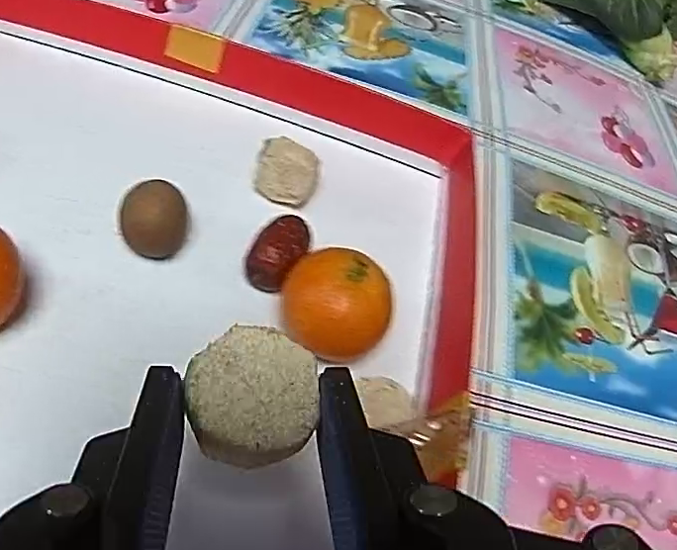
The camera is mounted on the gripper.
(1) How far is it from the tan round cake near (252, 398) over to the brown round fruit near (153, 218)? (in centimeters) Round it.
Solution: Approximately 8 cm.
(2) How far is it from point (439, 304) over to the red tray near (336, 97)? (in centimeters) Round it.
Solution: Approximately 10 cm.
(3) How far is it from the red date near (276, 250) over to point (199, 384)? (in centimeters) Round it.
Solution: Approximately 8 cm.
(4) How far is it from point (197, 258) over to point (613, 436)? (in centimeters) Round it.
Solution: Approximately 16 cm.
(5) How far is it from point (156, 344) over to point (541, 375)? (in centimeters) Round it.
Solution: Approximately 14 cm.
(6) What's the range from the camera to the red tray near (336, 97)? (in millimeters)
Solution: That's 245 mm.
